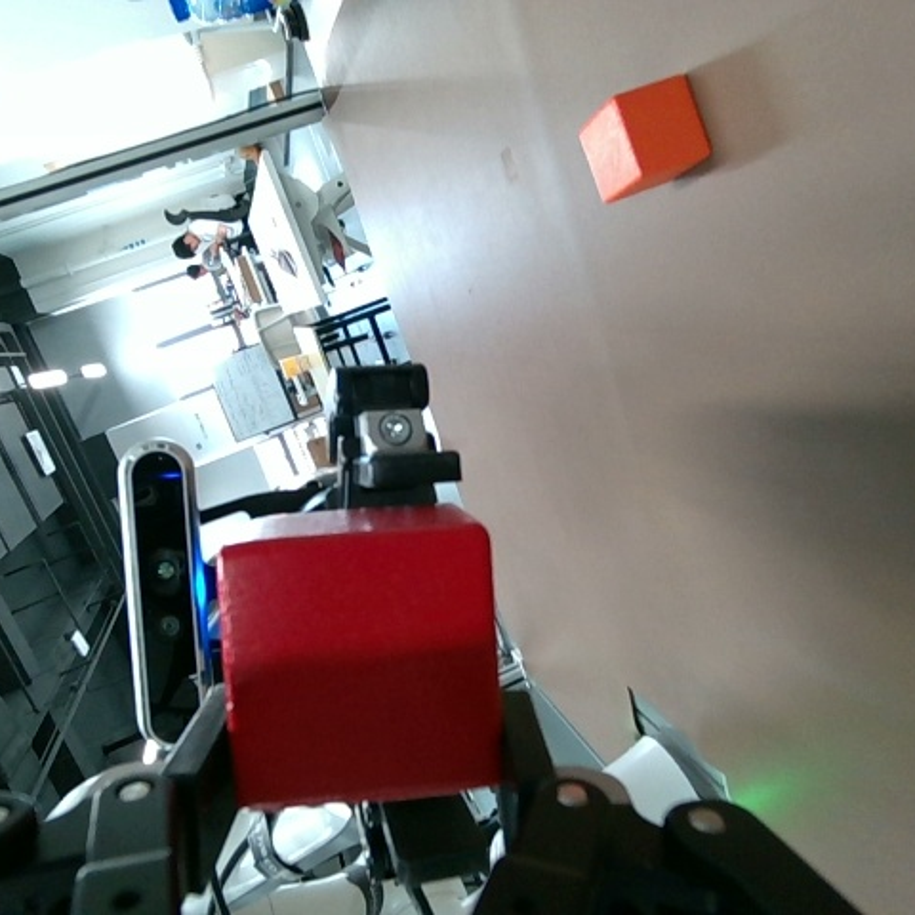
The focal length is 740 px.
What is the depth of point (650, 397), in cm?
60.3
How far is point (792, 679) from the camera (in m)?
0.557
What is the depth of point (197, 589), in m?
0.278
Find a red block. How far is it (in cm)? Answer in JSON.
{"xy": [359, 643], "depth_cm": 12.9}
